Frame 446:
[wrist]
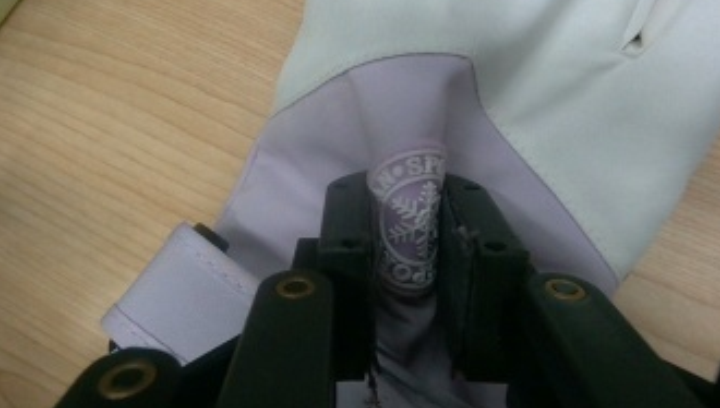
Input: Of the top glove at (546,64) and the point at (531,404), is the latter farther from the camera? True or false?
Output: False.
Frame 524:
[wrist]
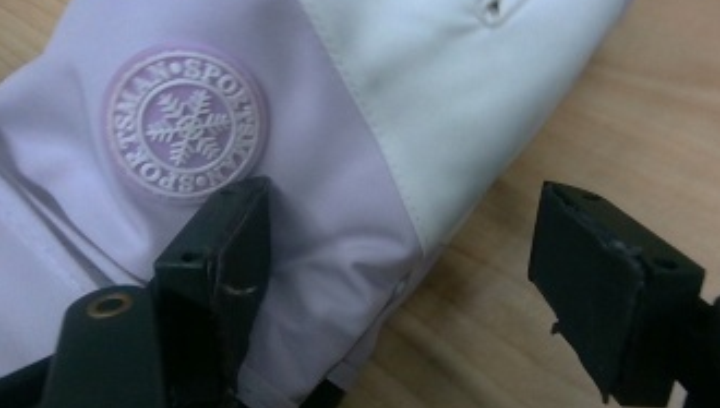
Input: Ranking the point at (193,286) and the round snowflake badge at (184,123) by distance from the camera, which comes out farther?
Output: The round snowflake badge at (184,123).
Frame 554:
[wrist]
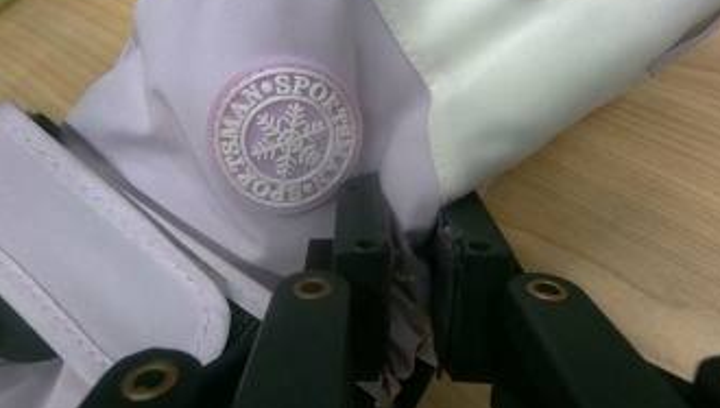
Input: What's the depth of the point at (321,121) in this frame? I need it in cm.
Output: Around 8.8 cm.
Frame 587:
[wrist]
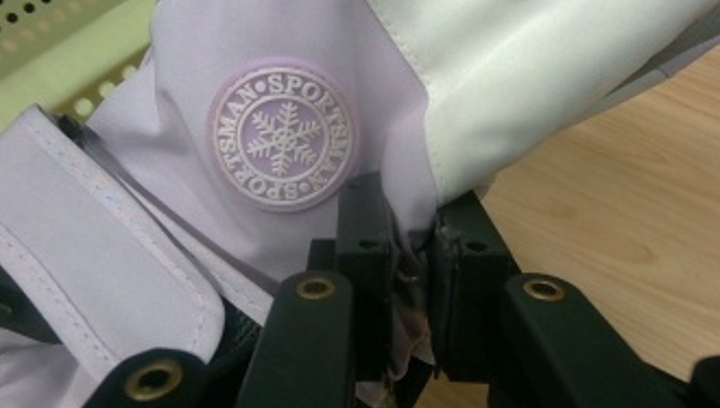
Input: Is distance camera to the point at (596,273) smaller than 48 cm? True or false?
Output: True.
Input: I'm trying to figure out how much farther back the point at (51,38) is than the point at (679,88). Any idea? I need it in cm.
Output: Around 9.4 cm.
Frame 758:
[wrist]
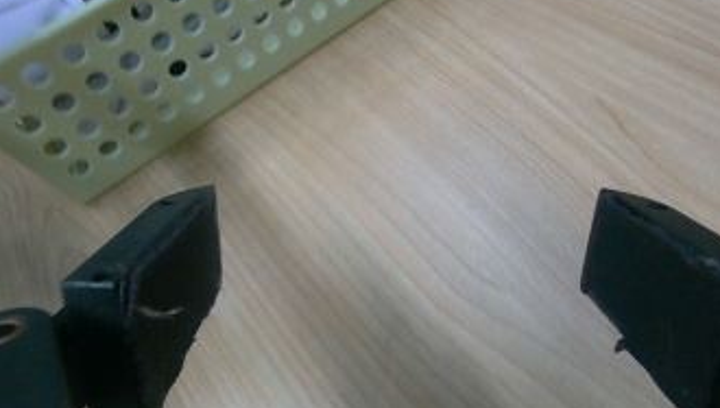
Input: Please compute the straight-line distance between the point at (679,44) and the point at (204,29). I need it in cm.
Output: Around 21.5 cm.
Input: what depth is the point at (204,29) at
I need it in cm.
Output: Around 20.0 cm.
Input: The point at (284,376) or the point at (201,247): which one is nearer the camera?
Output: The point at (201,247).
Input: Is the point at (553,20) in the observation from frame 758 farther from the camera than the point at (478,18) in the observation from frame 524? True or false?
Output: True.
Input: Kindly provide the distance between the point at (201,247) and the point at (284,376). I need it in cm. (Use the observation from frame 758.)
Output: Around 10.2 cm.
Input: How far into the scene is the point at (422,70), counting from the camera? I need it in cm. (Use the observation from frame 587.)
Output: Around 8.8 cm.
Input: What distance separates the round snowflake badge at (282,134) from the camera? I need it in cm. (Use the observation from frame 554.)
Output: Around 8.9 cm.
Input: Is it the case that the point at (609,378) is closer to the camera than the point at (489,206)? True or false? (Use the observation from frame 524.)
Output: True.
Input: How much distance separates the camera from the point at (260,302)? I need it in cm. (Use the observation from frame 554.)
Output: Around 8.6 cm.
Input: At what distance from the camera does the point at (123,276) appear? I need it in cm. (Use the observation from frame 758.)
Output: Around 6.2 cm.
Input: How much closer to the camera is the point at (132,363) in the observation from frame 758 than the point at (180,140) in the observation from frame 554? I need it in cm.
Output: 2.8 cm.
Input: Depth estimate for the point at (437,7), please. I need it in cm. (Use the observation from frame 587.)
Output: Around 8.5 cm.
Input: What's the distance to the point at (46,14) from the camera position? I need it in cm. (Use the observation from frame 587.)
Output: Around 38.1 cm.
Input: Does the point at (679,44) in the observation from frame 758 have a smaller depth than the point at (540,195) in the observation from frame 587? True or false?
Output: True.
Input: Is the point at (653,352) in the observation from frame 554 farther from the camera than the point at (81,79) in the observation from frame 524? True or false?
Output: True.
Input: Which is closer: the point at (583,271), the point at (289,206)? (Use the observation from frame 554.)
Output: The point at (289,206).
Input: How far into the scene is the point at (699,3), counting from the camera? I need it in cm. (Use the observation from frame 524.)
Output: Around 16.6 cm.
